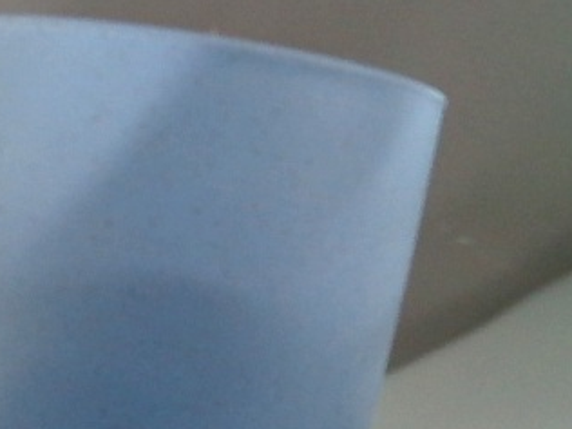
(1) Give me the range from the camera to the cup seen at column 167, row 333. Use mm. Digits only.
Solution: 85
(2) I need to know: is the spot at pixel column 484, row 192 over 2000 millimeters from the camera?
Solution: No.
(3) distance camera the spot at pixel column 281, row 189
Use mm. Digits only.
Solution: 84
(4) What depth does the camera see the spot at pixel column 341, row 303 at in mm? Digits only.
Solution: 95
